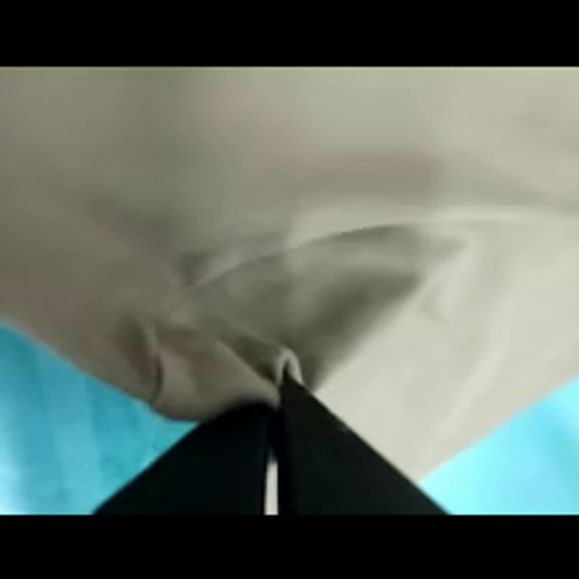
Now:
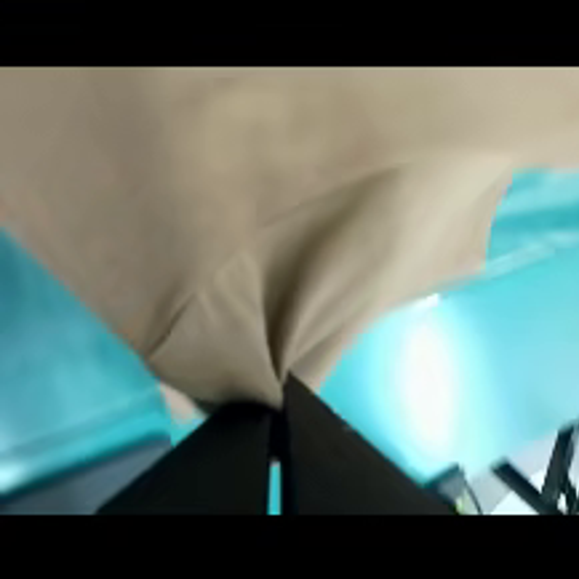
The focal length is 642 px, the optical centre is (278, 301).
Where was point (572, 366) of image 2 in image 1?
out of view
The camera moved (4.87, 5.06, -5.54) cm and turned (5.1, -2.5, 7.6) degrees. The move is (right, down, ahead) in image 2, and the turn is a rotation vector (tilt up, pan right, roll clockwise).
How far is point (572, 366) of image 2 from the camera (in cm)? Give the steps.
Same point in image 1: out of view, so can't triangulate
Estimated depth ≈ 47.4 cm
